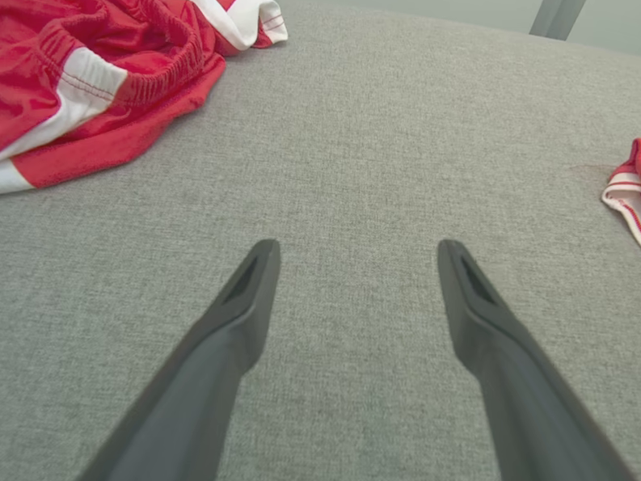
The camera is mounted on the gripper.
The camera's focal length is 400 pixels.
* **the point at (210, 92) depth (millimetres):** 250
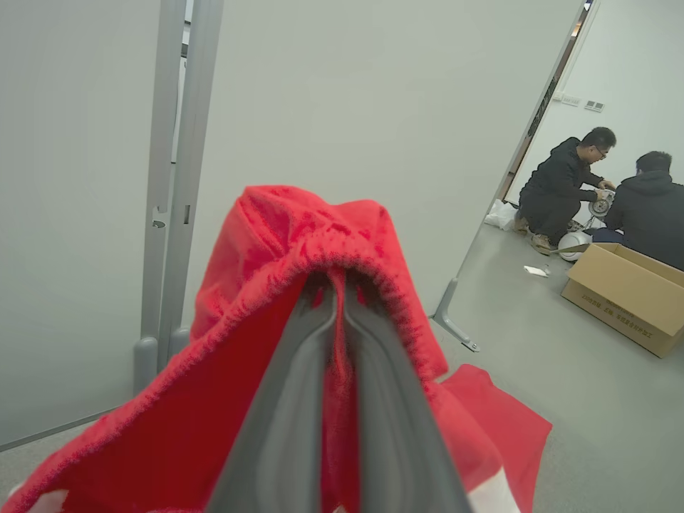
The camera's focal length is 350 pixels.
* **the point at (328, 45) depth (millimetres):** 591
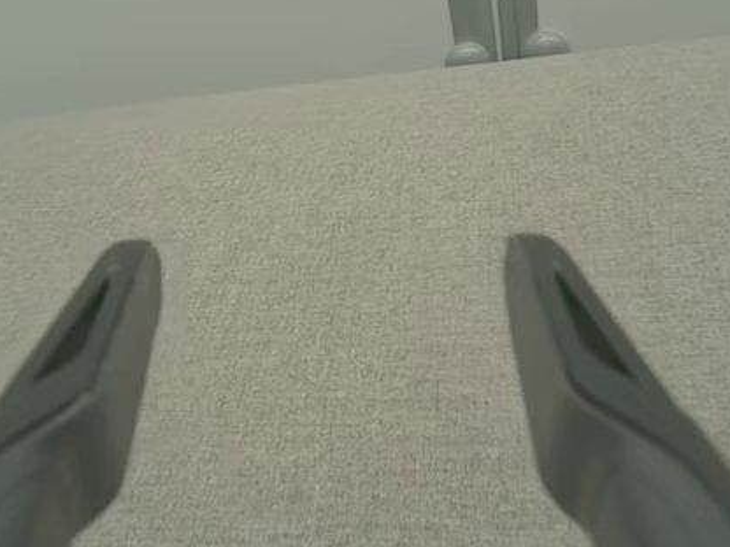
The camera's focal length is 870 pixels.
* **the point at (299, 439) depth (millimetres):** 275
